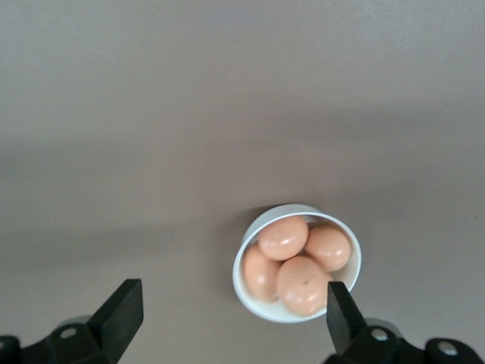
Looking at this wrist-camera photo, should the end effector go up or down to be pointed right at the bowl at column 275, row 312? Tell me briefly. Answer: Shift down.
